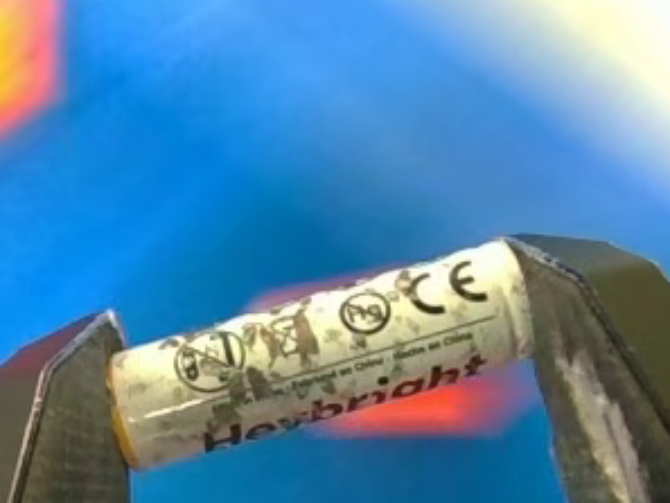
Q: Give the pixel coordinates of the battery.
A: (x=323, y=350)
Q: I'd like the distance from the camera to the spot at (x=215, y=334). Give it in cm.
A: 9.6
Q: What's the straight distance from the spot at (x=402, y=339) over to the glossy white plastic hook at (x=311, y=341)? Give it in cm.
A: Not in this picture
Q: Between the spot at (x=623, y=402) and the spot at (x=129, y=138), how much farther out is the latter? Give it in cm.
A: 11.3
